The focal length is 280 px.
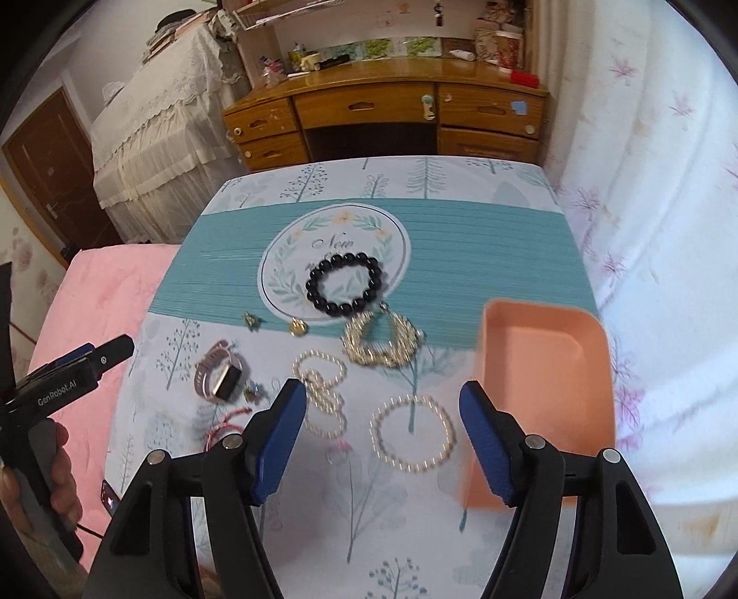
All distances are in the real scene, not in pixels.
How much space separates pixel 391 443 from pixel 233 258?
13.52 inches

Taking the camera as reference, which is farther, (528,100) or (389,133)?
(389,133)

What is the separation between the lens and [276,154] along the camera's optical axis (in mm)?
965

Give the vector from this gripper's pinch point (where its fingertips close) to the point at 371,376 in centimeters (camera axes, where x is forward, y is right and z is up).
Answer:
(13.8, -1.0, -2.1)

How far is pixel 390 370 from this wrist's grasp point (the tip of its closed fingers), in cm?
13.9

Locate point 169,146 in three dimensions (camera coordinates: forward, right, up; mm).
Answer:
(827, -953, 764)

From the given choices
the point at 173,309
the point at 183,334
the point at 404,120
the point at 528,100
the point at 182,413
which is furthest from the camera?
the point at 404,120

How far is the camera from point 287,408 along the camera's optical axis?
9.0cm

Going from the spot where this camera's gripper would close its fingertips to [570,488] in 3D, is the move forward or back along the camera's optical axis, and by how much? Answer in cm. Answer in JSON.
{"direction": "back", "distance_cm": 7.2}

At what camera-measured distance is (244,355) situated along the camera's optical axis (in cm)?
29.7

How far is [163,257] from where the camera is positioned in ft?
2.115

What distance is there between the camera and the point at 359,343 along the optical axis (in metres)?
0.275

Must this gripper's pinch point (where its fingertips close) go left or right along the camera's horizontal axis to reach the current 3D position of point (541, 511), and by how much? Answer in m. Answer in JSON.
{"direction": "right", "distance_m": 0.037}

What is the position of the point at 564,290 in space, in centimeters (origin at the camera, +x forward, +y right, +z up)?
(28.2, 21.7, 3.0)

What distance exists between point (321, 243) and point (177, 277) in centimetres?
27.4

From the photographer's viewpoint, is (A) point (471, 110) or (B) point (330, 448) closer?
(B) point (330, 448)

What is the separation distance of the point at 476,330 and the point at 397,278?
10.7 cm

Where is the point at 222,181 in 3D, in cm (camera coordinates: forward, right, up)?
(103.2, -72.4, 61.2)

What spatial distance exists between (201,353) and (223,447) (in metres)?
0.303

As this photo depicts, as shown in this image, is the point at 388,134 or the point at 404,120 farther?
the point at 388,134

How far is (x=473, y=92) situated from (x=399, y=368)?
0.840m

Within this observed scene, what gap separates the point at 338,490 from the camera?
0.216m

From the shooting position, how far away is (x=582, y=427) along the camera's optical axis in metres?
0.203

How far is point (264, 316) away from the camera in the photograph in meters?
0.320

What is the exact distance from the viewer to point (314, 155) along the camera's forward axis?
958 mm

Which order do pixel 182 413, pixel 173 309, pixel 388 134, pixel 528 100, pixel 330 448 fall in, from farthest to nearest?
pixel 388 134 > pixel 528 100 > pixel 173 309 > pixel 182 413 > pixel 330 448

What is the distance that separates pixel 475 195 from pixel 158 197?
162.5cm
